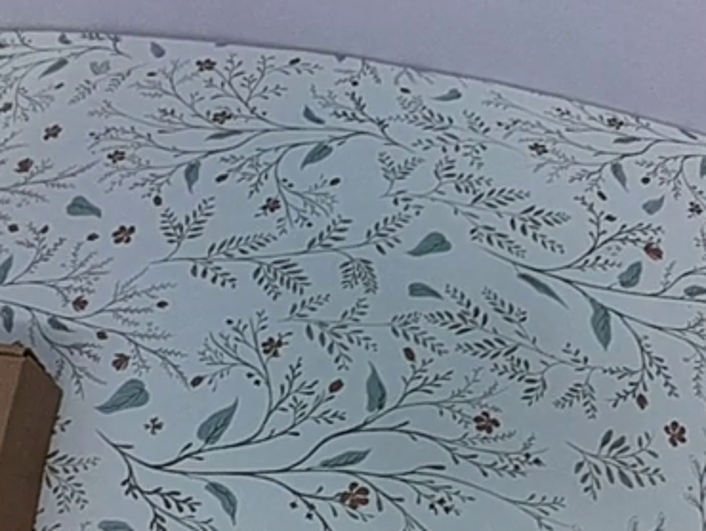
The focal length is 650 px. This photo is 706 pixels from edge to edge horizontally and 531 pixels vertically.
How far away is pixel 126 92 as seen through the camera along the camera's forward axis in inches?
21.07

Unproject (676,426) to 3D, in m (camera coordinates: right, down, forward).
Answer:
(0.207, 0.102, 0.373)

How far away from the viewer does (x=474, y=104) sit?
0.544 meters

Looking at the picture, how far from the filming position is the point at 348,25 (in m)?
0.551

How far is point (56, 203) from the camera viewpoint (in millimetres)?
461

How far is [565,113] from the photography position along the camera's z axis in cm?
54.7

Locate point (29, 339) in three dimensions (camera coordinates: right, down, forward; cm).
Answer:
(-21.5, 4.3, 39.4)

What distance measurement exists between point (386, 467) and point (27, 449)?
0.675ft

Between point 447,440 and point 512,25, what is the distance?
1.148 feet

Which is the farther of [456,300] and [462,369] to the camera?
[456,300]

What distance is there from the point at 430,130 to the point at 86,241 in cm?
27.8

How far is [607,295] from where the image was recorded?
0.433m

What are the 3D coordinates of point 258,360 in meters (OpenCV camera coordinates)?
(-0.058, 0.057, 0.393)

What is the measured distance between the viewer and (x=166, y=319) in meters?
0.407

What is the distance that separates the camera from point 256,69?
55.6 cm

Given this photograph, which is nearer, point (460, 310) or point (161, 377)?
point (161, 377)

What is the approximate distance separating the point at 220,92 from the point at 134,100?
0.075m

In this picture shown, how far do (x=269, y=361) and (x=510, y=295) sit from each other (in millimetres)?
165

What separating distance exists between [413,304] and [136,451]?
0.644 feet

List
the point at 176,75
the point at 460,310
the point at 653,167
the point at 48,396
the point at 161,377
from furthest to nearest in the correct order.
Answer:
the point at 176,75, the point at 653,167, the point at 460,310, the point at 161,377, the point at 48,396

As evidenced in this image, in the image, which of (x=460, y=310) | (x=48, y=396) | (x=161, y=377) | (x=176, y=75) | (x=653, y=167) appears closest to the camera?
(x=48, y=396)

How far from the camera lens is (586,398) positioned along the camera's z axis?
0.385 meters

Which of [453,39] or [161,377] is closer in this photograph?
[161,377]
